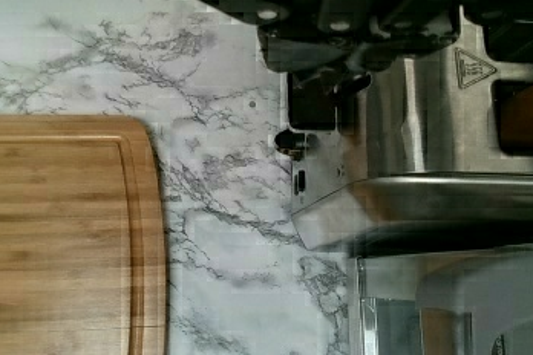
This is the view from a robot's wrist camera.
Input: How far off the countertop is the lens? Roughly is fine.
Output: 39 centimetres
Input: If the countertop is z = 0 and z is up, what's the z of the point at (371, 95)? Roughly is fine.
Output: 17 centimetres
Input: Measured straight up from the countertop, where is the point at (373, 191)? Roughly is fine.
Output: 16 centimetres
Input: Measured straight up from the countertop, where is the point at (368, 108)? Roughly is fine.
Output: 16 centimetres
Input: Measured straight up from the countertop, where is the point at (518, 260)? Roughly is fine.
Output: 21 centimetres
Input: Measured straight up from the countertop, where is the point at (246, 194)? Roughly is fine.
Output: 0 centimetres
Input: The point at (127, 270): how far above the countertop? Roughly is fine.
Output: 2 centimetres
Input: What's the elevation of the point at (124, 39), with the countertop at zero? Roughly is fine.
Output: 0 centimetres
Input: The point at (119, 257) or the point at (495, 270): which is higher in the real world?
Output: The point at (495, 270)
